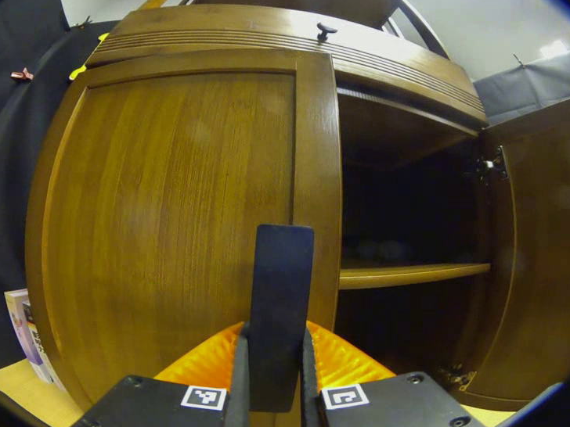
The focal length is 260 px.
Q1. From the point at x=263, y=287, how far is the point at x=384, y=227?
A) 52.3 cm
B) 317.2 cm
C) 173.9 cm
D) 95.3 cm
A1. A

Q2. Need depth of the point at x=263, y=287 from the camera.
A) 22.9 cm
B) 11.9 cm
C) 6.2 cm
D) 3.2 cm
A2. B

Q3. How far is the point at x=94, y=200 from me, looking through this camera?
A) 27.9 cm
B) 16.0 cm
A3. B

Q4. distance from camera to the point at x=388, y=42?
A) 26.1 cm
B) 70.2 cm
C) 42.8 cm
A4. A

Q5. For this image, determine the depth of the point at x=139, y=109.
A) 17.0 cm
B) 24.7 cm
A5. A

